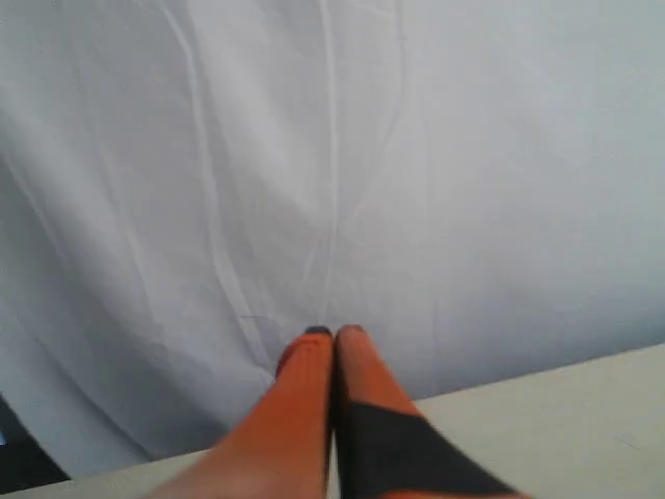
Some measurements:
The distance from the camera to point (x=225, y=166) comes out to 623mm.
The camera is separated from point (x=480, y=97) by 642mm.
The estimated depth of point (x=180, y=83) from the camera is 578mm.
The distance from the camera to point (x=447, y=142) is 659mm.
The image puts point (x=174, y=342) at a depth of 695mm.
